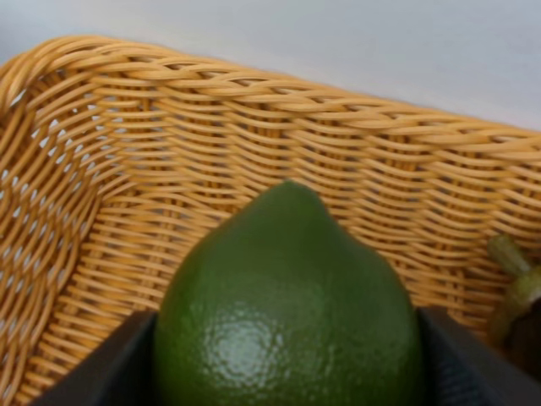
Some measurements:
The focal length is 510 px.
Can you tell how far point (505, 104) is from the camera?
21.3 cm
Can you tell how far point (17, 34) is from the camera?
26.5 cm
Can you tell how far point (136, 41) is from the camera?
24.2 cm
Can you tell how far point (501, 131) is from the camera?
21.6 cm
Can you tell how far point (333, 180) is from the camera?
25.3 cm
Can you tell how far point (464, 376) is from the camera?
9.9 cm
